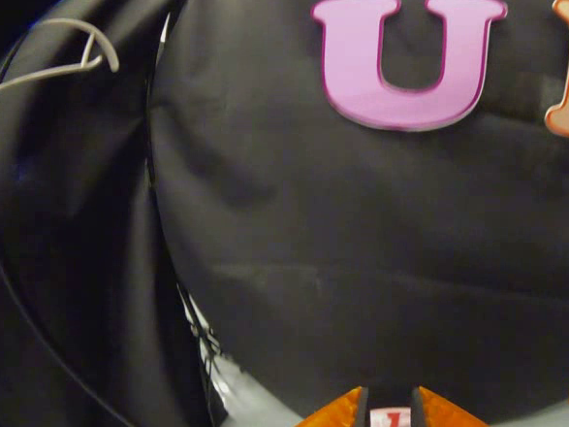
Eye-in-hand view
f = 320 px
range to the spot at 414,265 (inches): 19.3
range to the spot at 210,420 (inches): 27.7
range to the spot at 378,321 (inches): 21.2
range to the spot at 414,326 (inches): 20.2
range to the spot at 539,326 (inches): 16.2
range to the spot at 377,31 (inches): 15.8
